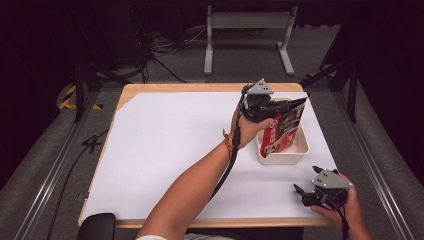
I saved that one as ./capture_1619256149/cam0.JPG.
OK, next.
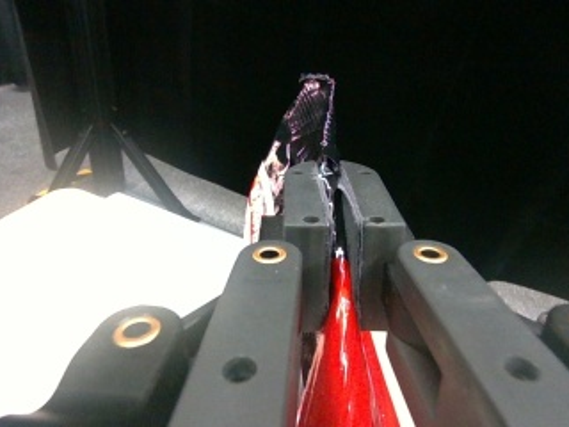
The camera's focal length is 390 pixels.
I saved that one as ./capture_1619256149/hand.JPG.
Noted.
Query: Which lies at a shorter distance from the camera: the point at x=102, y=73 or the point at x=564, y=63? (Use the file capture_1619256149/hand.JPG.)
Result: Should be the point at x=564, y=63.
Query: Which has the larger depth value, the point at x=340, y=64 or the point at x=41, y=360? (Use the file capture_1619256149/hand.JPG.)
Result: The point at x=340, y=64 sits farther back.
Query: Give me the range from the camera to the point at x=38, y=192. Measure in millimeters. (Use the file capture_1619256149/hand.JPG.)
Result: Depth: 1478 mm.
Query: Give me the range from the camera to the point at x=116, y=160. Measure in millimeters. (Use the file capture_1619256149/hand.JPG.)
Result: About 1447 mm.
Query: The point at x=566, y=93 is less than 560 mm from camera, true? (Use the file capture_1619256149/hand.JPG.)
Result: No
